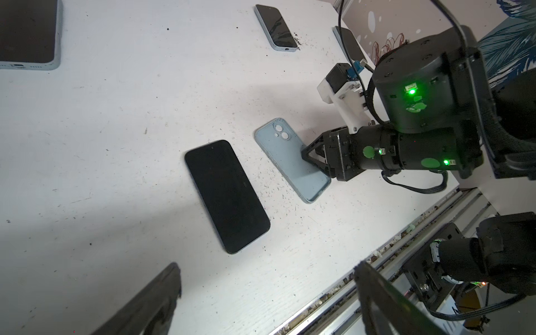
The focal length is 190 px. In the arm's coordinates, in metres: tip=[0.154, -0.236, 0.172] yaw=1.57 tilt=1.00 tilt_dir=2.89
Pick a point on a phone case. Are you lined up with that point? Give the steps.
Phone case: at (281, 148)
Going straight down, the gripper lands at: (217, 272)
Error right in the picture ≈ 0.093 m
Error up in the picture ≈ 0.184 m
Picture right, in the arm's axes = (cos(yaw), sin(yaw)) = (cos(1.57), sin(1.57)) = (0.001, 1.000)
Picture up, in the arm's axes = (-sin(yaw), cos(yaw)) = (-1.000, 0.001)
Move = error right · picture right + error up · picture up = 0.093 · (0.001, 1.000) + 0.184 · (-1.000, 0.001) = (-0.184, 0.093) m
Target = tip + move = (0.154, -0.236) + (-0.184, 0.093) = (-0.030, -0.143) m
Distance to move = √((-0.184)² + 0.093²) = 0.206 m
Lined up (within 0.02 m)? 0.206 ≥ 0.02, so no
